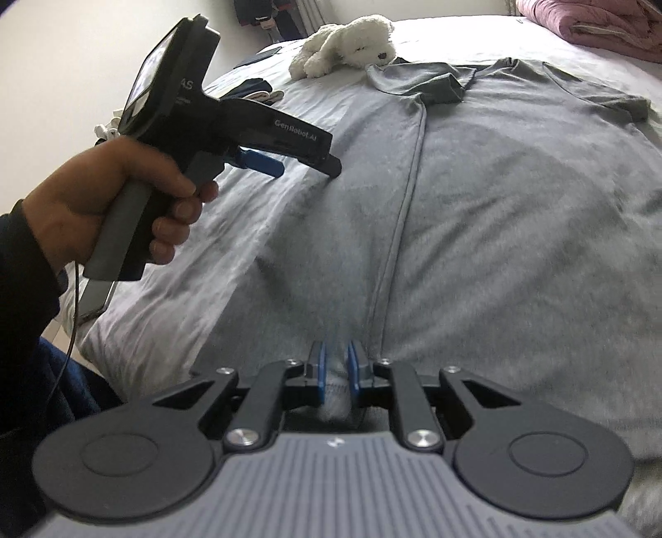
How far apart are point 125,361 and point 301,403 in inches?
7.86

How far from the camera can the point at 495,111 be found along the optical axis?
274 millimetres

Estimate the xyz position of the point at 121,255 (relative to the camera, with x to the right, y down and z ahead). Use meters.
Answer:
(-0.135, -0.013, 0.164)

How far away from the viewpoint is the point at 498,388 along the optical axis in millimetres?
74

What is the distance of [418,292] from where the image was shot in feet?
0.556

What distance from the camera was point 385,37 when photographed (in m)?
0.490

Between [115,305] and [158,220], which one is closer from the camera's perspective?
[158,220]

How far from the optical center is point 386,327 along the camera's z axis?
0.163 meters

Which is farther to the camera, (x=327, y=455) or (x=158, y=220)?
(x=158, y=220)

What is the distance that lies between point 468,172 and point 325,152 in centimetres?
11.4

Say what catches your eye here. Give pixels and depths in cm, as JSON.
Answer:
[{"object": "T-shirt", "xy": [517, 199], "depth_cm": 18.5}]

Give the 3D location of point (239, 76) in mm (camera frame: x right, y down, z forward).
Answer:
(-405, -851, 1081)

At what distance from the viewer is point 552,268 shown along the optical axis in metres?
0.145

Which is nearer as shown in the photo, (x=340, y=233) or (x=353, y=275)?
(x=353, y=275)

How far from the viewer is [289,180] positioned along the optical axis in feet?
0.966

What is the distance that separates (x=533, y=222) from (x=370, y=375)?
0.151 metres

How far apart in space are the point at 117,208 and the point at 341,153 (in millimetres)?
214

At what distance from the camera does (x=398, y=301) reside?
171 millimetres
